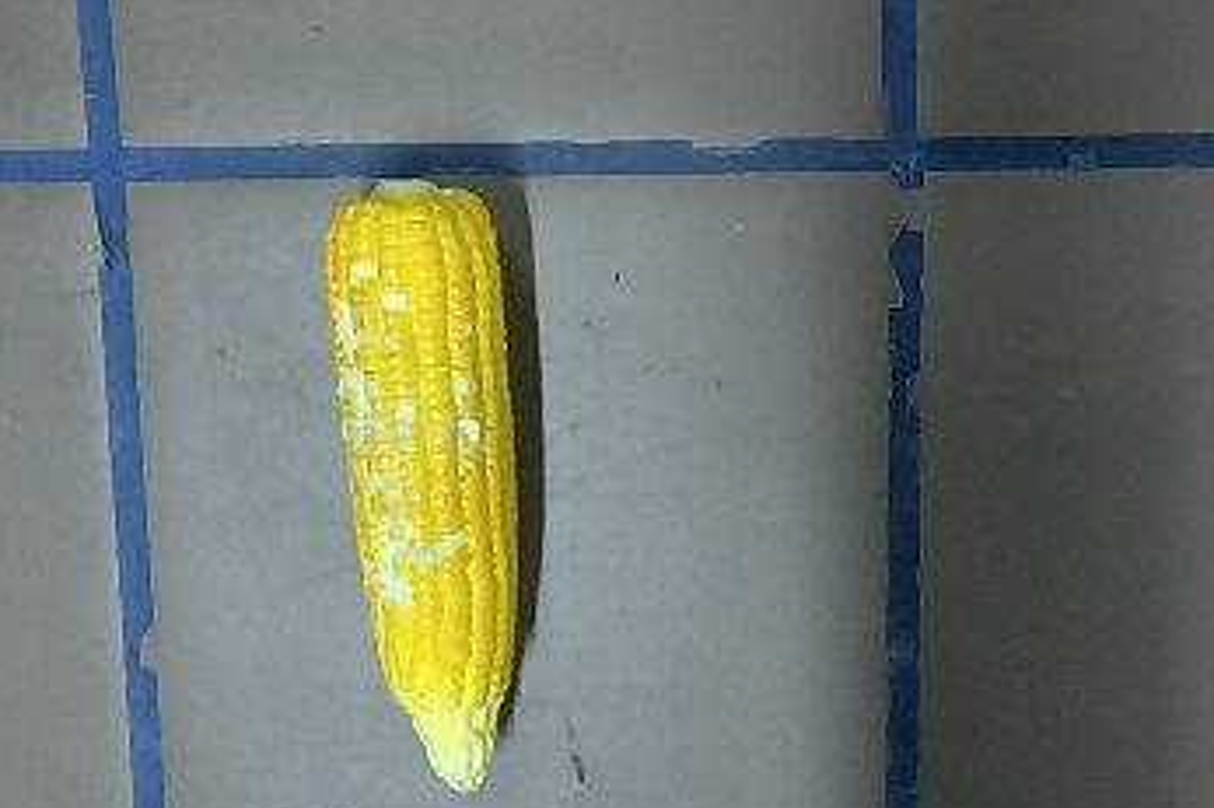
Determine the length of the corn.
About 18.2 cm.

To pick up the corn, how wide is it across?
About 4.5 cm.

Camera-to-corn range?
About 43.9 cm.

